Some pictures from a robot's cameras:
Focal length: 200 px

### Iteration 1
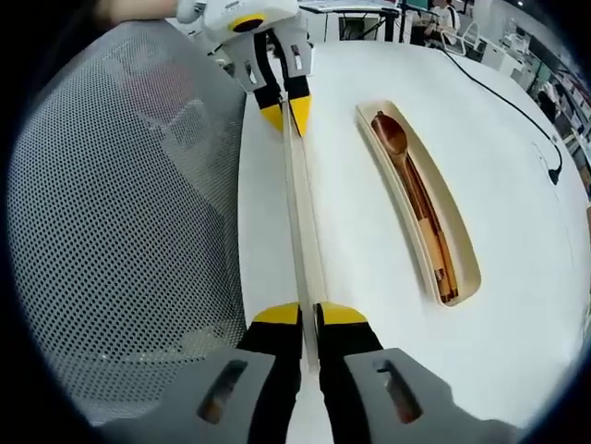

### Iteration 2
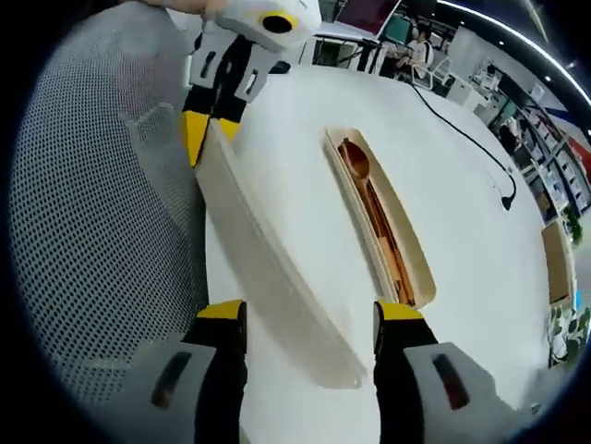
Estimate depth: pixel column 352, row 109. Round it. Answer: Roughly 33 centimeters
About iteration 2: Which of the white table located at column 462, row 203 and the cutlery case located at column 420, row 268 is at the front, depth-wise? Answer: The cutlery case
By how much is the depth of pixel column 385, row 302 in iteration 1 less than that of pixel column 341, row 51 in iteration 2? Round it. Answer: 131 centimeters
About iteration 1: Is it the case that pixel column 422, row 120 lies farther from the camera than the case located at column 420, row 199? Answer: Yes
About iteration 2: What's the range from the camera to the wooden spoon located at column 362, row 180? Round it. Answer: Roughly 21 centimeters
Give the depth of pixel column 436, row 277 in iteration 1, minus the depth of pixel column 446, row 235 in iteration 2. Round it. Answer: -9 centimeters
